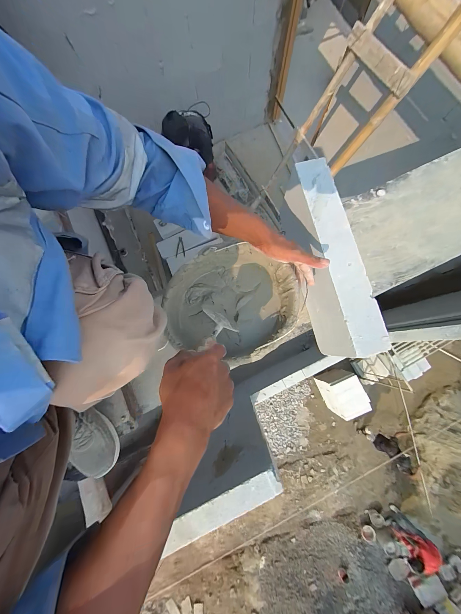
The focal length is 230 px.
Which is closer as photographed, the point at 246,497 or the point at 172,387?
the point at 172,387

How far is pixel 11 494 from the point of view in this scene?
23.7 centimetres

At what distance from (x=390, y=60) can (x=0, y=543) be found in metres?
1.70

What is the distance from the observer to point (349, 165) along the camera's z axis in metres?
1.93

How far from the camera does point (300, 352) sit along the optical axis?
7.836 feet

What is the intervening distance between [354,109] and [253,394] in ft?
7.59

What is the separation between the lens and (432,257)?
2.190ft

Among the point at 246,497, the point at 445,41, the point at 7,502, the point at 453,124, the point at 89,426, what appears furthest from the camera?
the point at 453,124

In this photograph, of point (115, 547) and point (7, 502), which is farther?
point (7, 502)

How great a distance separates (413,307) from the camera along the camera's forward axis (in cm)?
184.8

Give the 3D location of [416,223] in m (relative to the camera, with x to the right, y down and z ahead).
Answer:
(0.571, -0.258, 0.691)

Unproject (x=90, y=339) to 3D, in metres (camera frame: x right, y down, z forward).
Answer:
(-0.122, 0.028, 0.197)

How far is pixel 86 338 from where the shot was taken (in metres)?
0.20

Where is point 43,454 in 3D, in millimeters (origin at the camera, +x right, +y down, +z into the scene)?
(-251, 198, 302)

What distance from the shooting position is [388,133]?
4.990ft

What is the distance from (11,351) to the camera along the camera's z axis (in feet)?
0.47

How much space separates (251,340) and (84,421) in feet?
1.37

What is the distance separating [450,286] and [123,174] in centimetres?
224.8

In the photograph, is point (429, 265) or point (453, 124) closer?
point (429, 265)

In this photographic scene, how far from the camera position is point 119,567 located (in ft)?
0.61

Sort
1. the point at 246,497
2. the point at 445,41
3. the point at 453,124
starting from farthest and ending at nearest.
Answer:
the point at 453,124, the point at 445,41, the point at 246,497

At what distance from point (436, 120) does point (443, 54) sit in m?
0.62

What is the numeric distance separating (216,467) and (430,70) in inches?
79.56
